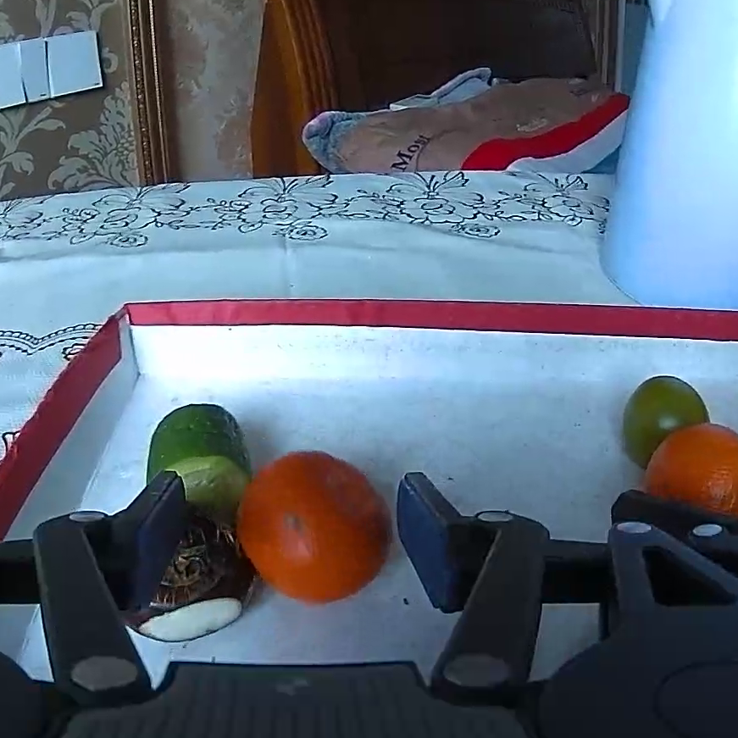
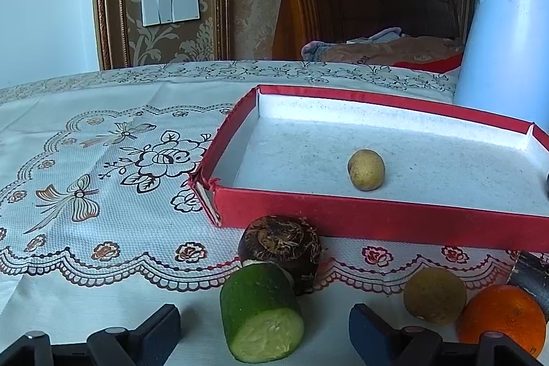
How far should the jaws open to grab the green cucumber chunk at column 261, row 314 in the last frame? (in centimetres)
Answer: 3.1
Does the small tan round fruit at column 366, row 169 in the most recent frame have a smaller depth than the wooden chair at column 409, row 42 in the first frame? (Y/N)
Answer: Y
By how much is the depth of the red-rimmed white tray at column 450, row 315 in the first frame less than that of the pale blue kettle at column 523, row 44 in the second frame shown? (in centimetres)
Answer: 6.8
